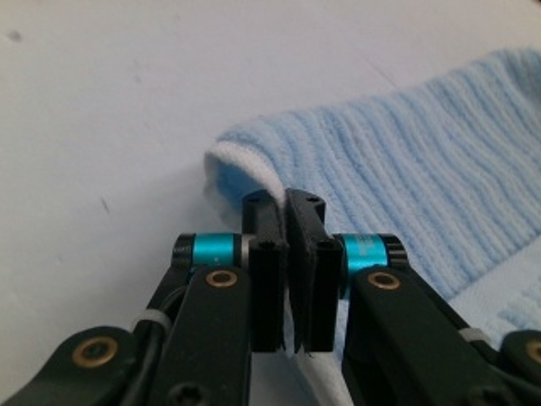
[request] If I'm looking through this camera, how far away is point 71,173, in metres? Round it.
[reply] It's 0.13 metres away.
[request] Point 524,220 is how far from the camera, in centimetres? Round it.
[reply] It's 19 centimetres away.
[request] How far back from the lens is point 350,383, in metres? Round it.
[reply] Close to 0.07 metres.
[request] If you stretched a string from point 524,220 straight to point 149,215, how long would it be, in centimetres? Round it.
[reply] I get 18 centimetres.
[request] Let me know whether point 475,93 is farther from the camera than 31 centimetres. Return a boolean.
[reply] false
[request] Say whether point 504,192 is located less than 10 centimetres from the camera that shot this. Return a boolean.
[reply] false
